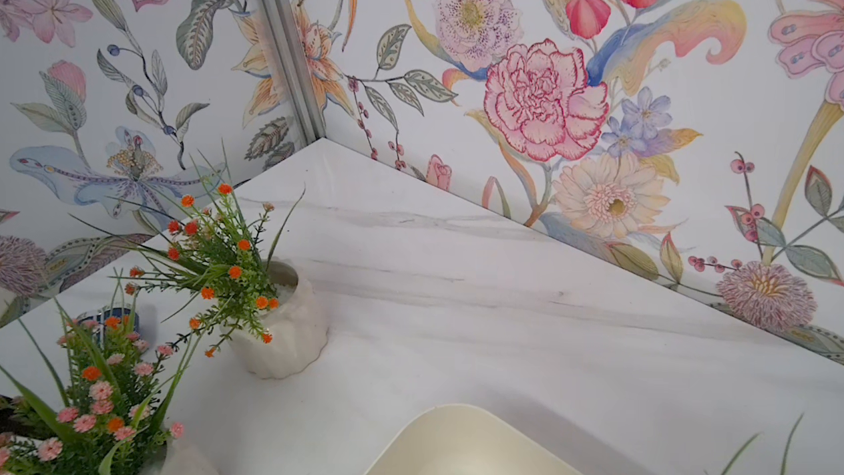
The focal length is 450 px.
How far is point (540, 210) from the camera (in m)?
0.596
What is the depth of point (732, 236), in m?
0.461
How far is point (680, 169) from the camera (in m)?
0.455
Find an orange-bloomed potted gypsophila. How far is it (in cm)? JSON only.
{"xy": [264, 301], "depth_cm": 34.8}
